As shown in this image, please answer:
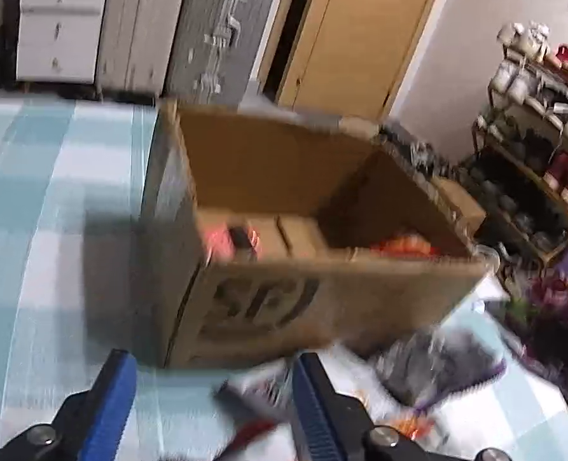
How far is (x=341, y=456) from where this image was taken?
0.070 meters

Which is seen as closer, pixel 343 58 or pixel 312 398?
pixel 312 398

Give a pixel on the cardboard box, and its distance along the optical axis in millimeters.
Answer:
(310,236), 356 millimeters

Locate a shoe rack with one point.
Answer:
(558,134)

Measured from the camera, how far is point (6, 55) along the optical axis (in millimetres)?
1250

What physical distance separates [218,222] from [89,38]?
4.585 feet

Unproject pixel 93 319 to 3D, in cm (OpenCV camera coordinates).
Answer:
(-11.9, 5.6, 22.1)

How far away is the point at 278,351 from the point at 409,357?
0.083 m

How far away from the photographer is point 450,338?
223mm

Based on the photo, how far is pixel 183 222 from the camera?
0.179m

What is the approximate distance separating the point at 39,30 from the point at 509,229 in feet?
6.700

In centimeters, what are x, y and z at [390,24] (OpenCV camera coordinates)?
(66.7, -120.6, 202.3)

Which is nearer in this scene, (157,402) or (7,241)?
(157,402)

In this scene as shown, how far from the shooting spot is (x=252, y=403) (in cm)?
19.7

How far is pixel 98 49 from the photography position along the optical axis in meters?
1.320

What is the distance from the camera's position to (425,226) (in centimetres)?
28.7

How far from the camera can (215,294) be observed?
0.557 feet

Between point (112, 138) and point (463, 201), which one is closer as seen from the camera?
point (112, 138)

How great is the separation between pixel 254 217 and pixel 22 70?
1.508 metres
